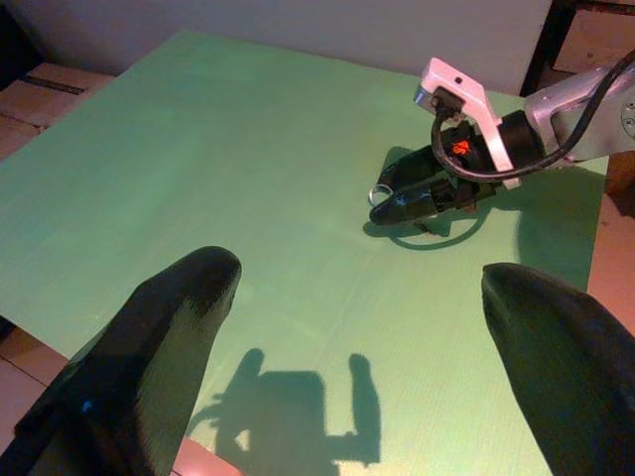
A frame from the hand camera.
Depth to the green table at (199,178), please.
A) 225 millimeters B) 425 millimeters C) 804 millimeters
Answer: B)
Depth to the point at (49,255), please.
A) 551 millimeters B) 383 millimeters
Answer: B)
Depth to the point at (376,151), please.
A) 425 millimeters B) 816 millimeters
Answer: A)
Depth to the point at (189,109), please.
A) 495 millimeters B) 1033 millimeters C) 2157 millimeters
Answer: A)
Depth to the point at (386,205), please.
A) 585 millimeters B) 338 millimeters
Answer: B)
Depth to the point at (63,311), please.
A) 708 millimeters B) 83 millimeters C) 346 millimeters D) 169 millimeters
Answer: C)
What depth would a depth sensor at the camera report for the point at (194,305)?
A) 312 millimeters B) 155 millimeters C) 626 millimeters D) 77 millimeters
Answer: D)
